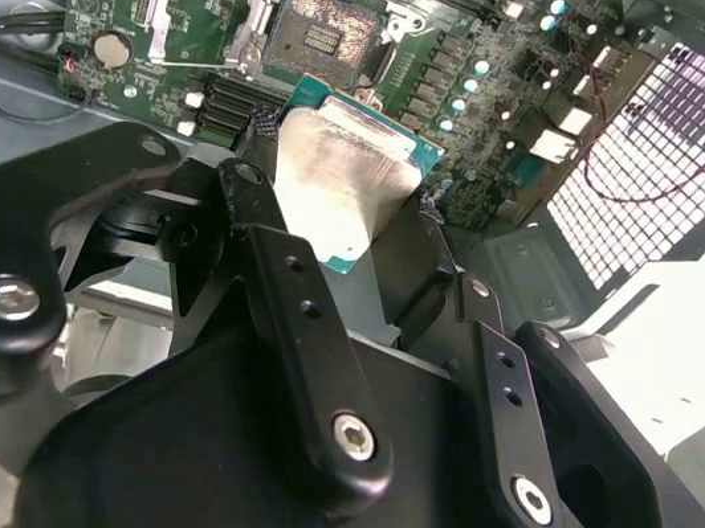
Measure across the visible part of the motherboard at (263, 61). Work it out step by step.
True span ≈ 31.5 cm
Edges: (62, 61), (622, 61)
Span in the image = 622 − 62 = 560 px
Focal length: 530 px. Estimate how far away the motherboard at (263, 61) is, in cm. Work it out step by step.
Distance = focal length × true span / span in the image = 530 × 31.5 / 560 = 29.8 cm
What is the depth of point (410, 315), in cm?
12.0
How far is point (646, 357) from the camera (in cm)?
46.1
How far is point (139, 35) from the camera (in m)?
0.306
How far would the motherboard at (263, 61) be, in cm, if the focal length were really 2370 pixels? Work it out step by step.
Distance = focal length × true span / span in the image = 2370 × 31.5 / 560 = 133.3 cm
